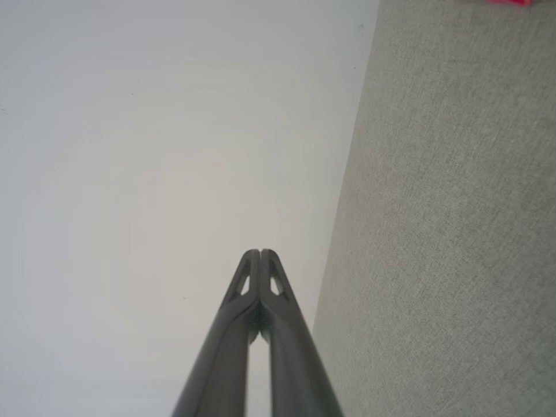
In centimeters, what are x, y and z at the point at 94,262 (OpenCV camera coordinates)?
(-47.0, 13.9, 69.4)

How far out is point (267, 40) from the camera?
1.649 feet

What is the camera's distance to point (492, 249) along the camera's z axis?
0.157 meters

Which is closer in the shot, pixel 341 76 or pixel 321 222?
pixel 341 76

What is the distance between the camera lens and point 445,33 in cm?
19.6

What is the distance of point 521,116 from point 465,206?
56 mm

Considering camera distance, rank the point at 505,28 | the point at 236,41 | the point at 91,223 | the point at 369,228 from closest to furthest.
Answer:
1. the point at 505,28
2. the point at 369,228
3. the point at 236,41
4. the point at 91,223

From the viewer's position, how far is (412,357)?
0.733 ft

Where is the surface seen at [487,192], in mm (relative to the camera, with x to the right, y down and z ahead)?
(114, -9, 161)

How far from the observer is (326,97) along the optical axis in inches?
22.05

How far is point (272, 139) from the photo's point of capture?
0.594m

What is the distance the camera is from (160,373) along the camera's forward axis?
931 millimetres

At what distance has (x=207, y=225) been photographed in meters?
0.672

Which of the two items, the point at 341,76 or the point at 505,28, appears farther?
the point at 341,76

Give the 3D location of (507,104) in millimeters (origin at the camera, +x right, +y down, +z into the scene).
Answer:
(117, -53, 149)

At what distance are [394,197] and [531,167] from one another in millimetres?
119

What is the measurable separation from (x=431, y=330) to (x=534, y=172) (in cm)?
12.3

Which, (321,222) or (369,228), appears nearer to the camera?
(369,228)

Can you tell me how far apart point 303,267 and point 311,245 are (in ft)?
0.236

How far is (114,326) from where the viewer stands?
80.6 cm

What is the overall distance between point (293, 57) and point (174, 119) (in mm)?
256

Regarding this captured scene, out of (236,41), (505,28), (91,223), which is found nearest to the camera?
(505,28)

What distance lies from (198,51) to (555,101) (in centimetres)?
51.4
